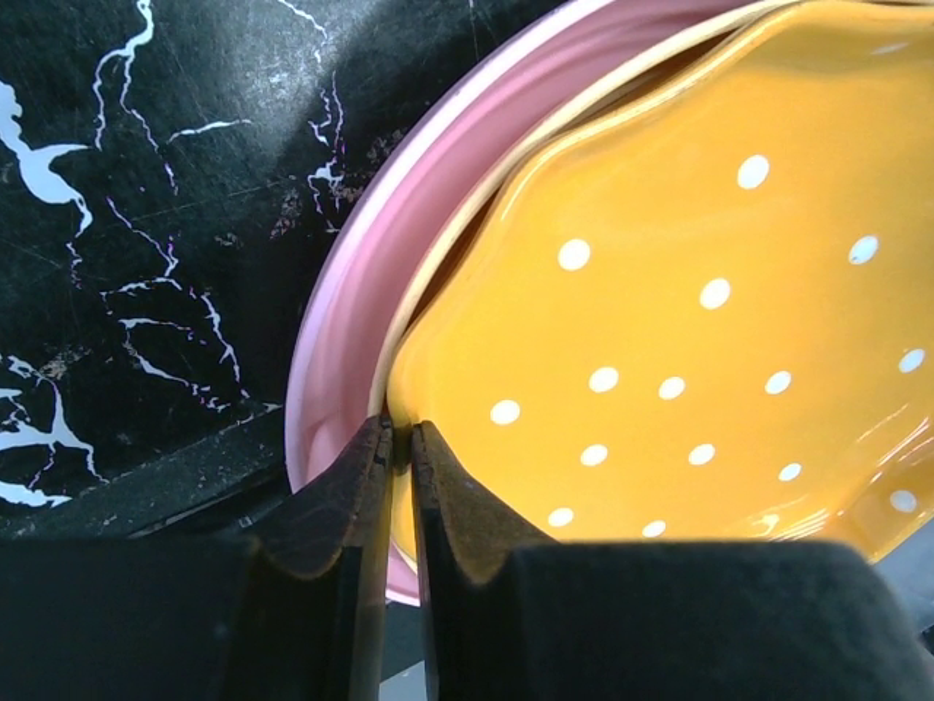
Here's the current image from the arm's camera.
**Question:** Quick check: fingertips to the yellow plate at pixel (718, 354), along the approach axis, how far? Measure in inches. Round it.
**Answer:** 1 inch

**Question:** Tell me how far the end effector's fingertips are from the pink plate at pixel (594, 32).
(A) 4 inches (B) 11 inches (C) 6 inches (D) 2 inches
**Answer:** (A) 4 inches

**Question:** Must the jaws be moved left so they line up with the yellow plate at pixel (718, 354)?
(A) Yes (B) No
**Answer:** (B) No

